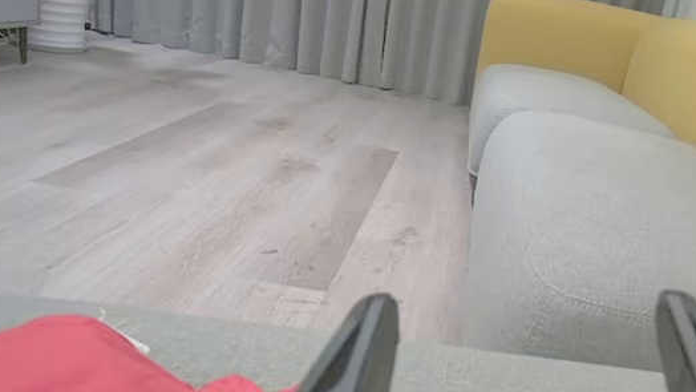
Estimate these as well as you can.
**Question:** When you look at this photo, can you tell me which of the two, the spot at pixel (270, 293) or the spot at pixel (656, 168), is positioned farther away from the camera that took it?
a. the spot at pixel (656, 168) b. the spot at pixel (270, 293)
**Answer:** b. the spot at pixel (270, 293)

**Question:** Next, the distance between the spot at pixel (197, 11) and the spot at pixel (145, 239).
a. 1.2 m b. 2.5 m c. 11.0 m d. 5.3 m
**Answer:** b. 2.5 m

**Question:** What's the depth to the spot at pixel (363, 225)?
a. 1.6 m b. 1.0 m
**Answer:** a. 1.6 m

**Question:** Check: the spot at pixel (667, 75) nearer than 5 m to camera?
a. No b. Yes
**Answer:** b. Yes

**Question:** Of the two, the spot at pixel (371, 391) and the spot at pixel (197, 11), which one is farther back?
a. the spot at pixel (371, 391) b. the spot at pixel (197, 11)
**Answer:** b. the spot at pixel (197, 11)

**Question:** how far away is the spot at pixel (145, 239) from the camera in this shot
a. 1.0 m b. 1.4 m c. 0.6 m
**Answer:** b. 1.4 m

**Question:** I'm wondering how far the spot at pixel (270, 293) is from the spot at pixel (363, 225).
a. 0.1 m b. 0.2 m c. 0.9 m d. 0.4 m
**Answer:** d. 0.4 m

